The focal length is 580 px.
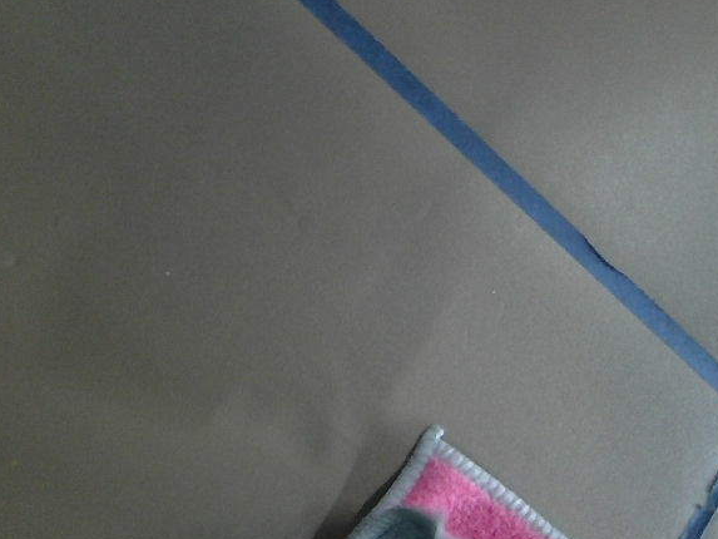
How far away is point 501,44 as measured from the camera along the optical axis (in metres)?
0.232

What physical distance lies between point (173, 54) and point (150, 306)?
8.7 cm

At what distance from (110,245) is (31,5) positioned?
8.3 cm

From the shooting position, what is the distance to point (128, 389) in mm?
191

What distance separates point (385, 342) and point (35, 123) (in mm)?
138

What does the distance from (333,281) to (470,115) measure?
0.277 feet

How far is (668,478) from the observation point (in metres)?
0.232

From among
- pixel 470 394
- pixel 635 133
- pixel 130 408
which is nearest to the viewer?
pixel 130 408

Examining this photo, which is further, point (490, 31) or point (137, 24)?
point (490, 31)

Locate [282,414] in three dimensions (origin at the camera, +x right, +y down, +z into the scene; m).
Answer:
(-0.026, 0.050, 0.201)

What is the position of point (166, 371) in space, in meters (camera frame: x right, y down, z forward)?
(-0.064, 0.034, 0.194)

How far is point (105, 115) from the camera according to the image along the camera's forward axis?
7.77 inches

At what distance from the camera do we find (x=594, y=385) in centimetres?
22.8

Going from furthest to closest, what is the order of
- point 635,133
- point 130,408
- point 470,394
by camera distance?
point 635,133
point 470,394
point 130,408

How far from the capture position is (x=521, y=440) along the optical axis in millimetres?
219

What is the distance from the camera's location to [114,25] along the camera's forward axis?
201 millimetres

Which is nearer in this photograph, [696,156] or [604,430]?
[604,430]

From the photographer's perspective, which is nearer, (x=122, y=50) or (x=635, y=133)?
(x=122, y=50)

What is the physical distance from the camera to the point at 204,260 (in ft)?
0.656

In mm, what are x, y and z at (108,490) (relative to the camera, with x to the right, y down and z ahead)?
(-80, 71, 187)

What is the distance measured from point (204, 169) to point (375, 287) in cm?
7.2

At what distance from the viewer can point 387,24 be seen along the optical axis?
0.222 meters

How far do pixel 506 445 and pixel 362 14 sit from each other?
171 millimetres
